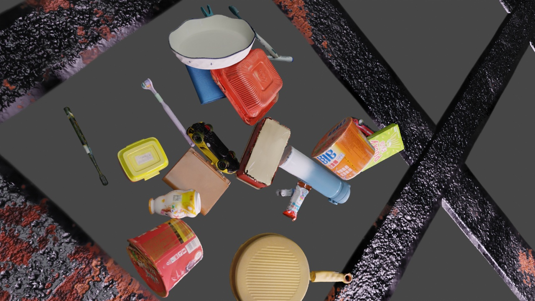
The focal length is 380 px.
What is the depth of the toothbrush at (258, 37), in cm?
105.2
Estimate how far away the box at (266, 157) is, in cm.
97.1
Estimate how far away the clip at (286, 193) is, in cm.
101.1
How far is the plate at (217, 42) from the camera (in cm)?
92.5
